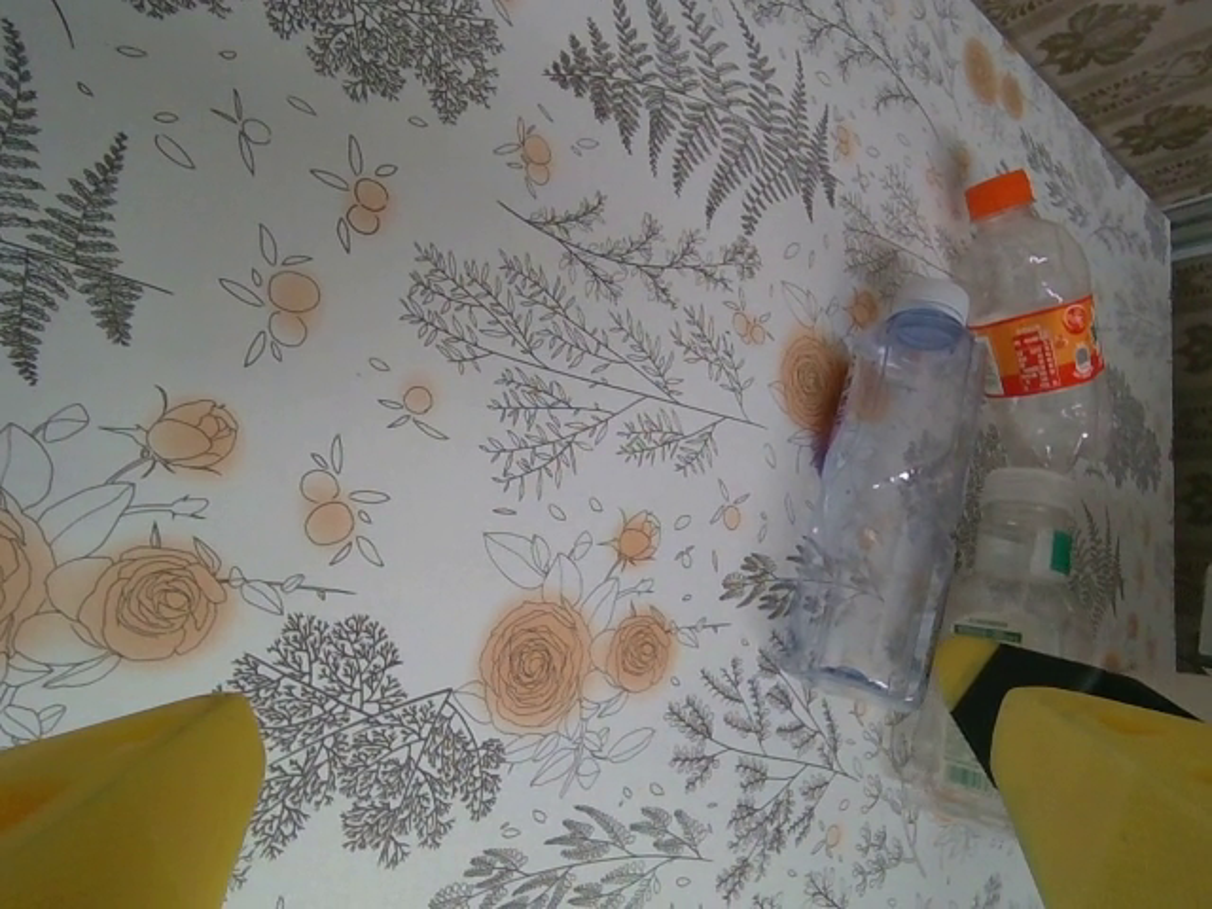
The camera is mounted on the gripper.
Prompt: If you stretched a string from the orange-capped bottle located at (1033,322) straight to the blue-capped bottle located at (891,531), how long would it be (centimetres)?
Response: 16.2 cm

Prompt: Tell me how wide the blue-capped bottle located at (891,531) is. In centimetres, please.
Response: 5.8 cm

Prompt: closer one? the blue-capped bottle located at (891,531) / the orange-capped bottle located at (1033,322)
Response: the blue-capped bottle

